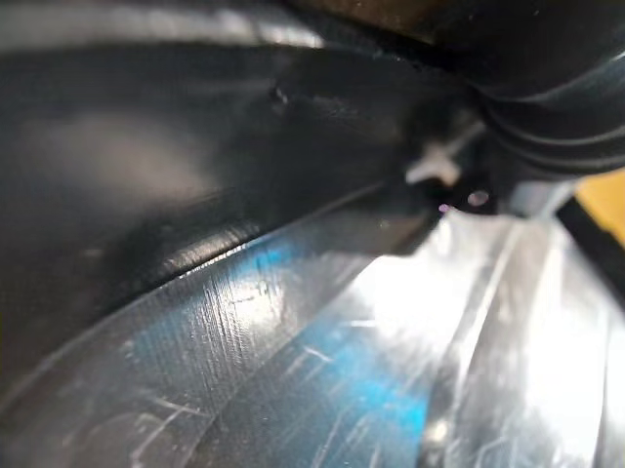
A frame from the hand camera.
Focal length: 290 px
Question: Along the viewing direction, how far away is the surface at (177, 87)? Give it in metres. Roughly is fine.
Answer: The depth is 0.08 metres.

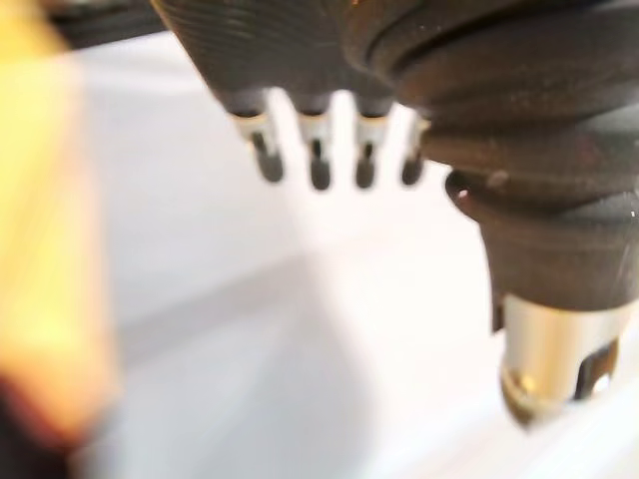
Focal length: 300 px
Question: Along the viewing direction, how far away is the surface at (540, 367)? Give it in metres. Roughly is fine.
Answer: The depth is 0.07 metres.

